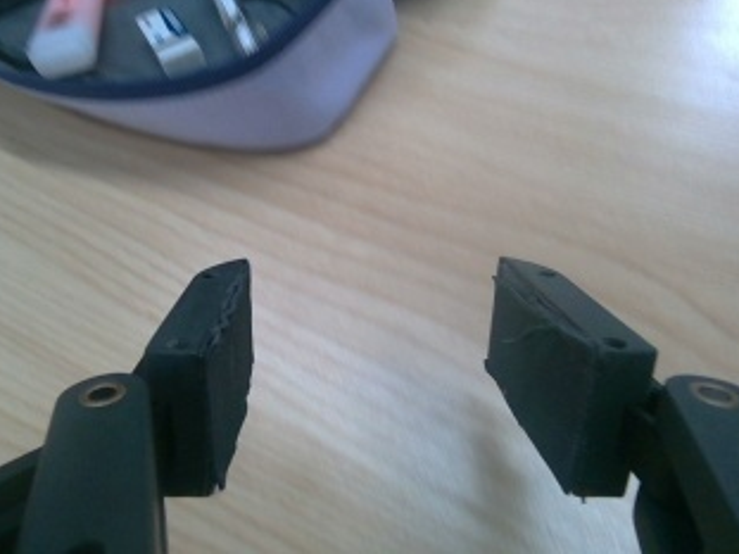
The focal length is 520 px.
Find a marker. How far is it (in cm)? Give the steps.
Pixel: (70, 22)
Edges: (36, 23), (99, 34)
Size in pixels = sqrt((99 - 36)^2 + (34 - 23)^2) = 64 px
Actual size: about 2.7 cm
Depth = focal length * actual size / size in pixels = 520 * 2.7 / 64 = 21.9 cm
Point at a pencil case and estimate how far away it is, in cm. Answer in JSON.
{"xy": [264, 96], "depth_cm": 17.0}
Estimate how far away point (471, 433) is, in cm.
12.2
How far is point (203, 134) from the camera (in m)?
0.188
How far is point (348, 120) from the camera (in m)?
0.198
